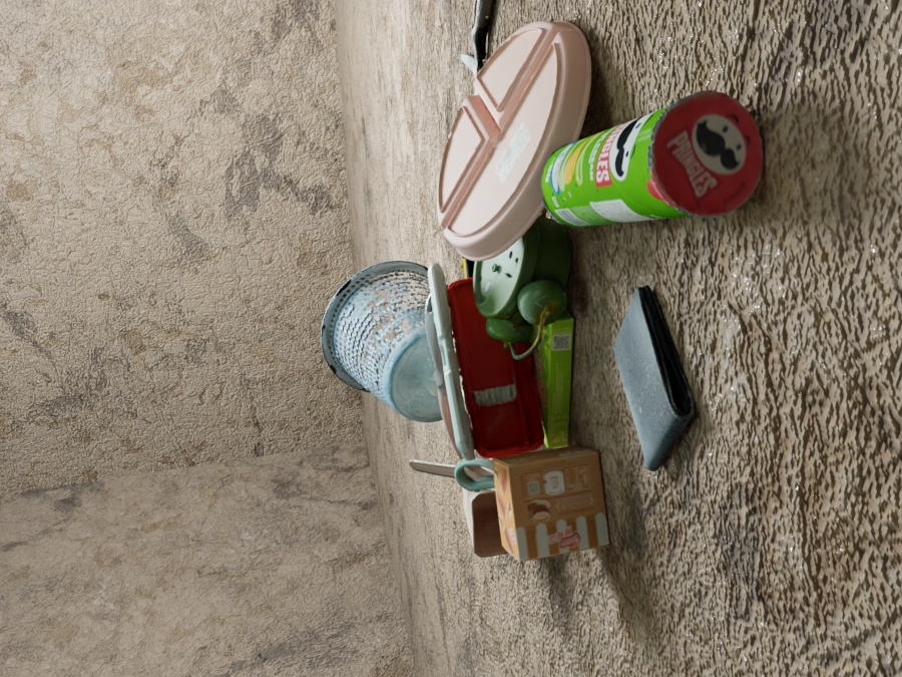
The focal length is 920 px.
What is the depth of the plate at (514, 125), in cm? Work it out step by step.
Opposite edges: (569, 22), (458, 252)
Real size ≈ 23.2 cm
Size in pixels = √((569 - 458)² + (252 - 22)²) = 255 px
Distance = focal length × real size / size in pixels = 920 × 23.2 / 255 = 83.7 cm
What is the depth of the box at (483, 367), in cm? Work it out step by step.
Opposite edges: (468, 277), (503, 457)
Real size ≈ 18.9 cm
Size in pixels = √((503 - 468)² + (457 - 277)²) = 183 px
Distance = focal length × real size / size in pixels = 920 × 18.9 / 183 = 95.0 cm
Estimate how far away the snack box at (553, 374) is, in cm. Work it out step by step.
Opposite edges: (555, 319), (551, 448)
Real size ≈ 13.6 cm
Size in pixels = √((555 - 551)² + (448 - 319)²) = 129 px
Distance = focal length × real size / size in pixels = 920 × 13.6 / 129 = 97.0 cm
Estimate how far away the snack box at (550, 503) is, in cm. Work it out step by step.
Opposite edges: (497, 512), (605, 497)
Real size ≈ 10.8 cm
Size in pixels = √((605 - 497)² + (512 - 497)²) = 109 px
Distance = focal length × real size / size in pixels = 920 × 10.8 / 109 = 91.2 cm
